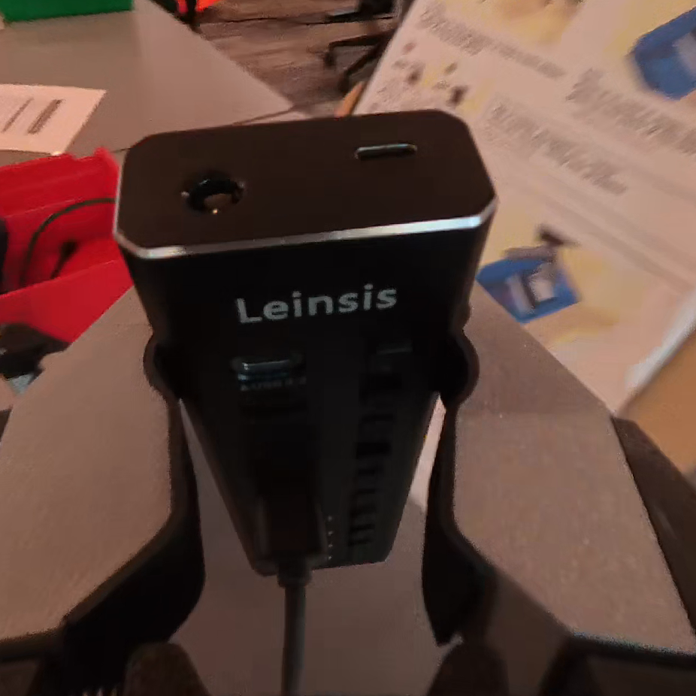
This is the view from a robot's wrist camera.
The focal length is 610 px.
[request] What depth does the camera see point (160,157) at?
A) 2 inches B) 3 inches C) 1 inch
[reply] B
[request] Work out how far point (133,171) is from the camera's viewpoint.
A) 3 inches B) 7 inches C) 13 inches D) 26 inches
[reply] A
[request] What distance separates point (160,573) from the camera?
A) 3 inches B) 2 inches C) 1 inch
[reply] A
